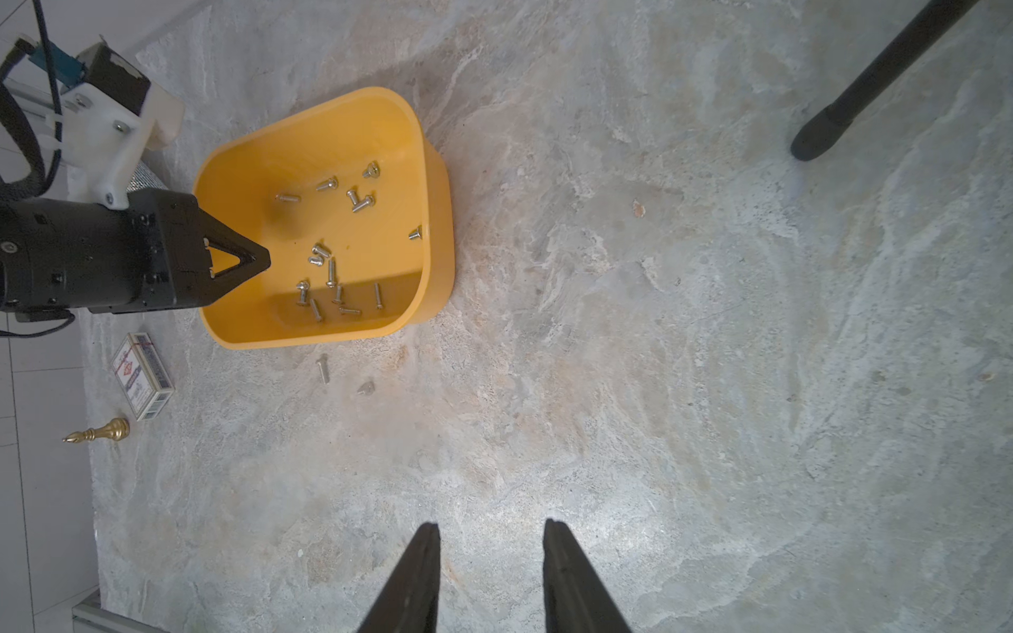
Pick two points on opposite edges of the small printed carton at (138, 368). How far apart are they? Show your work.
True span: about 10.2 cm
Edge pixels: (125, 338), (159, 412)
Span in the image = sqrt((159 - 125)^2 + (412 - 338)^2) = 81 px
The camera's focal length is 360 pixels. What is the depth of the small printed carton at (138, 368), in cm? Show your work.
Depth = focal length * true span / span in the image = 360 * 10.2 / 81 = 45.3 cm
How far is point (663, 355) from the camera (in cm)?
24.9
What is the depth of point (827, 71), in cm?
21.1
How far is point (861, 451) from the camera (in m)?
0.212
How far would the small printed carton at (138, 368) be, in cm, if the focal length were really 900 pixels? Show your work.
Depth = focal length * true span / span in the image = 900 * 10.2 / 81 = 113.3 cm
